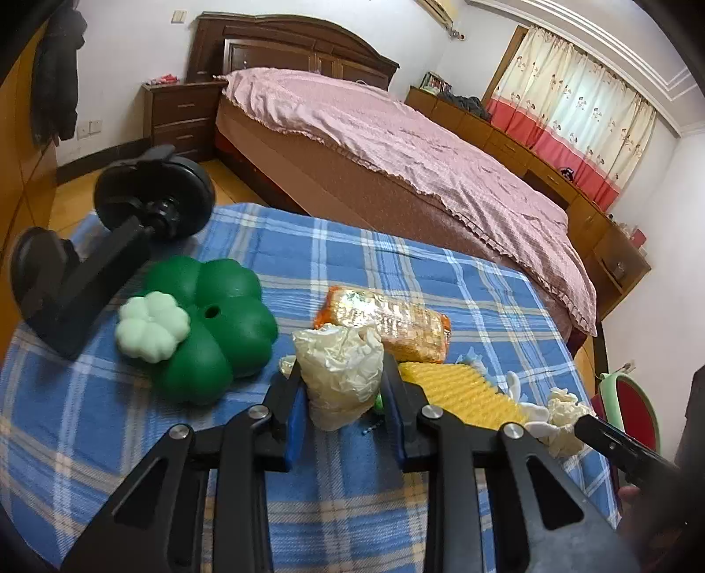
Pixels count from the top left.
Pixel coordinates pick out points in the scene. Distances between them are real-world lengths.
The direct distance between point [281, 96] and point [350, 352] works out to 53.6 inches.
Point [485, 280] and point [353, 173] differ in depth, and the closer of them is point [485, 280].
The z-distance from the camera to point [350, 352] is 4.2 inches.
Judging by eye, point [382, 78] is 83.2 inches from the camera.
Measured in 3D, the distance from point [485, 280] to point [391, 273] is 5.3 inches.
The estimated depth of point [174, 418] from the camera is 4.3 inches.
